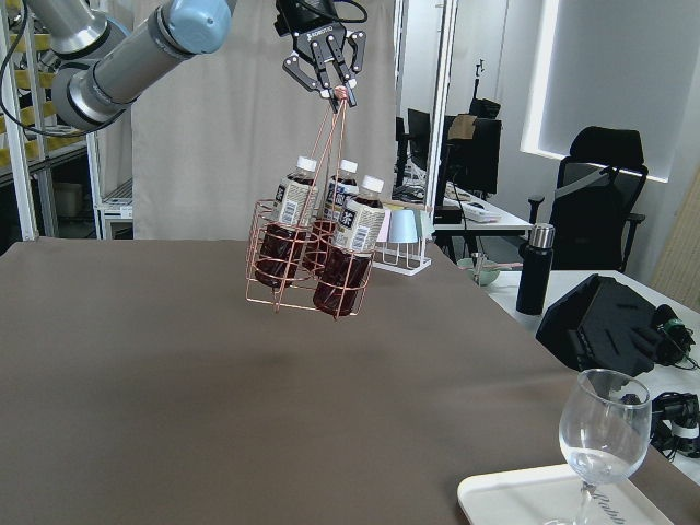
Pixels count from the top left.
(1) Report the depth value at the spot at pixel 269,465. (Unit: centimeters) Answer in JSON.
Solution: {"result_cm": 62.8}
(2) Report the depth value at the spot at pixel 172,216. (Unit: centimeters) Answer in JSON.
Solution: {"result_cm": 206.4}
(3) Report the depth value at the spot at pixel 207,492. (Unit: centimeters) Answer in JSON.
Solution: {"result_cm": 58.0}
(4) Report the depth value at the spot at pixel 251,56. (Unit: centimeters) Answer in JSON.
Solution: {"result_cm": 193.3}
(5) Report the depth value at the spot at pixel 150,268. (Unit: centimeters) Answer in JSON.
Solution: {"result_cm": 126.1}
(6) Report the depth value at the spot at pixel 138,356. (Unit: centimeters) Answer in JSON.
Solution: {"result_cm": 86.1}
